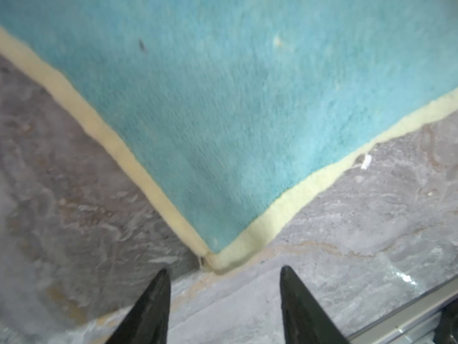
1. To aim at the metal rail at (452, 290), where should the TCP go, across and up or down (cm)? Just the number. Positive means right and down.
[+22.9, +12.1]
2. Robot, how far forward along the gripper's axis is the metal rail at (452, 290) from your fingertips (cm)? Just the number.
7.2
